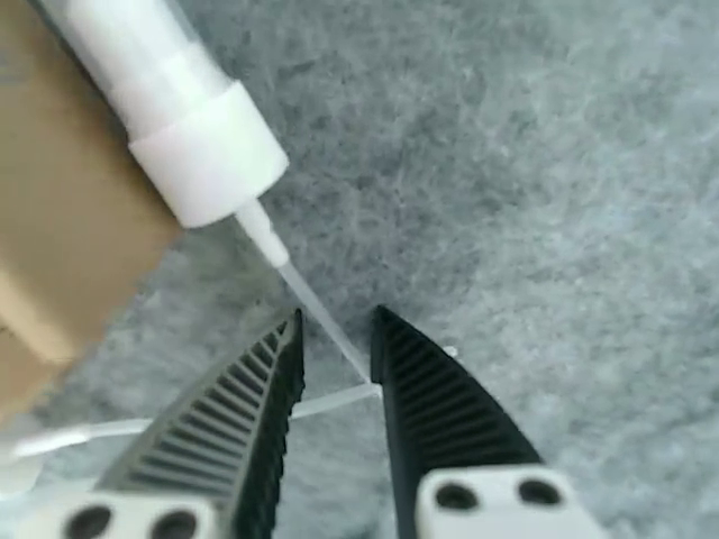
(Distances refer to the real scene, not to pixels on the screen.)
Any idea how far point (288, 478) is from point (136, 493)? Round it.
6 cm
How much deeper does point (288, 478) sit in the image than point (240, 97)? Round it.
5 cm
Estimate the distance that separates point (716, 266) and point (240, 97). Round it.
11 cm
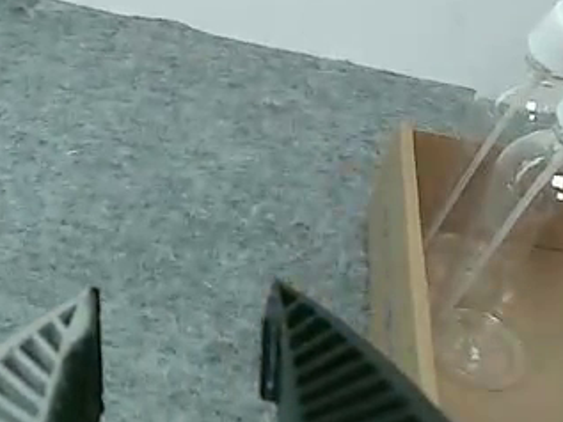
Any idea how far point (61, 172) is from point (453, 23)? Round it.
26 cm
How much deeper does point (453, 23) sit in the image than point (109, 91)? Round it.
10 cm
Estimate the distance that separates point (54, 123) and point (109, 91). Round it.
3 cm
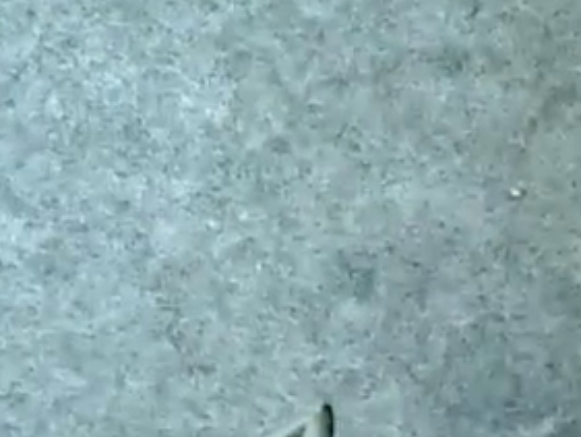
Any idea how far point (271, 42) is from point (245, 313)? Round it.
5 cm
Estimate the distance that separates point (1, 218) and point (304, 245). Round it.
6 cm
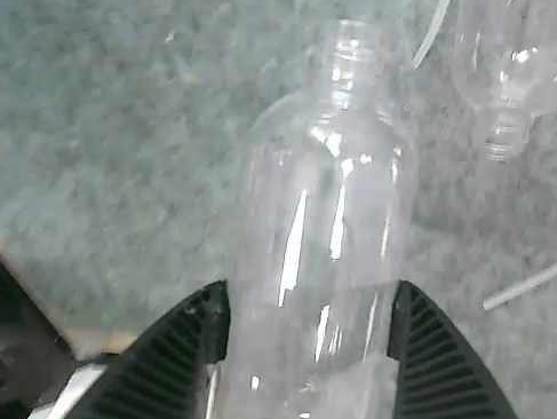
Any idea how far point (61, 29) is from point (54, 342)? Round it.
15 cm
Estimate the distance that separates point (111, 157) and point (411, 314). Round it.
14 cm
